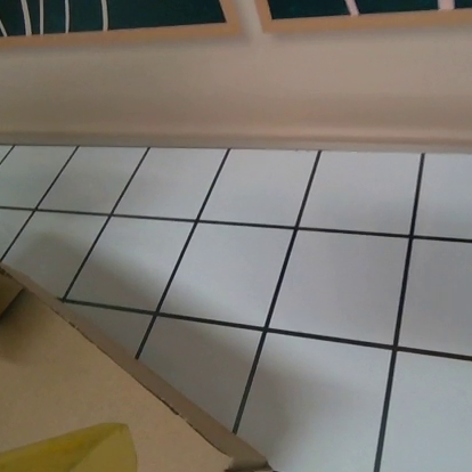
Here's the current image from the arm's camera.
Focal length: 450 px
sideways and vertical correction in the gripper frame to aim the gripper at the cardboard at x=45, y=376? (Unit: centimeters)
left 18.9 and down 13.6
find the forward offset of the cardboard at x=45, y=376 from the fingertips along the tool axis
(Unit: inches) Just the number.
7.5
